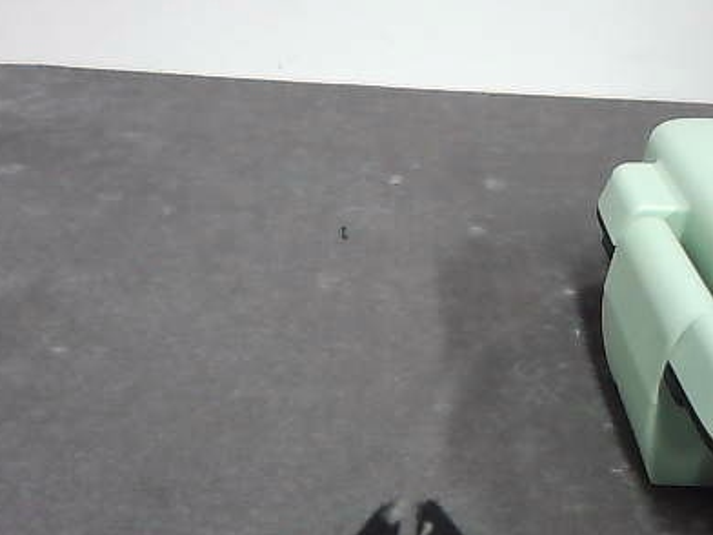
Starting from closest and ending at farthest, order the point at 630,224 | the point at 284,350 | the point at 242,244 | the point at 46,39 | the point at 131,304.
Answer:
the point at 630,224 → the point at 284,350 → the point at 131,304 → the point at 242,244 → the point at 46,39

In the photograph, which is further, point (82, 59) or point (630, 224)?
point (82, 59)

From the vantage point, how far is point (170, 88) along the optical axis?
0.687m

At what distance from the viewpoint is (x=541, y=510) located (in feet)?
0.925

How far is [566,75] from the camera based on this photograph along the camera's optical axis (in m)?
0.705

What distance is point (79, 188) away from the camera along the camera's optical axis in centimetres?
51.0

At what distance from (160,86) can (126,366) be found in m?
0.391

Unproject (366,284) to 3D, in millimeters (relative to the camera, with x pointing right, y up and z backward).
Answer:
(5, -9, -418)

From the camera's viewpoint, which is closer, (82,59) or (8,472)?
(8,472)

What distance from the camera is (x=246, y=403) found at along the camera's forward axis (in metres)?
0.333

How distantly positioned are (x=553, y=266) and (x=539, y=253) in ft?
0.055

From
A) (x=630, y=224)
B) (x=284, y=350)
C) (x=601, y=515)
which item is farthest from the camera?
(x=284, y=350)

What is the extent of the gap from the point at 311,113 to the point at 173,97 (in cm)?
11.1

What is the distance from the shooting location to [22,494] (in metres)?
0.287

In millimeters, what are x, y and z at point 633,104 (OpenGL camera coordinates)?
(231, 136, -690)

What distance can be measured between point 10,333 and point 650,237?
0.897 feet

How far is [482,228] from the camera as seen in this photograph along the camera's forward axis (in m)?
0.479

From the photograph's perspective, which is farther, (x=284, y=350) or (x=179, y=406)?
(x=284, y=350)

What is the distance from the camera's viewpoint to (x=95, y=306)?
395mm

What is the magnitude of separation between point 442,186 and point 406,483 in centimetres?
27.1

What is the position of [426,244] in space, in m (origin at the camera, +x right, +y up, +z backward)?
(0.039, 0.013, -0.459)

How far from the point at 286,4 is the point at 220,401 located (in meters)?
0.439

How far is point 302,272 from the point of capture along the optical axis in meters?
0.428
